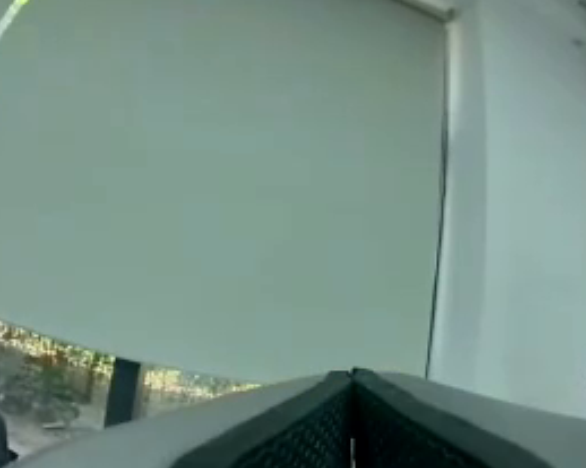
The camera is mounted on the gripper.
### Is the camera closer to the surface at [279, 292] than to the surface at [342, 46]?
Yes.

### What's the distance from my viewpoint to the surface at [240, 120]?
1039 millimeters.

### Between the surface at [288, 333] and the surface at [537, 114], which is at greater depth?
The surface at [537, 114].

### Is the surface at [281, 279] nearer the camera than the surface at [532, 93], or is it the reverse?
The surface at [281, 279].

### What's the length of the vector from the surface at [279, 292] to the surface at [342, 46]?
932 millimeters.

### Not the pixel distance, the real one: how far is the surface at [240, 120] from the surface at [532, 93]?
1157 millimeters.

